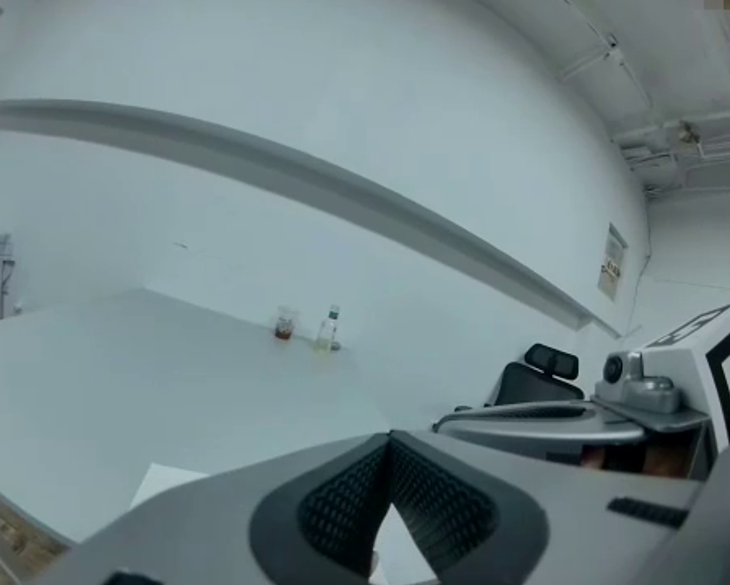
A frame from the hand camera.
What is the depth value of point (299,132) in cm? About 88.2 cm
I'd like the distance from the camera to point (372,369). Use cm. About 119.8 cm
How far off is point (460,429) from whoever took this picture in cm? About 11.6 cm
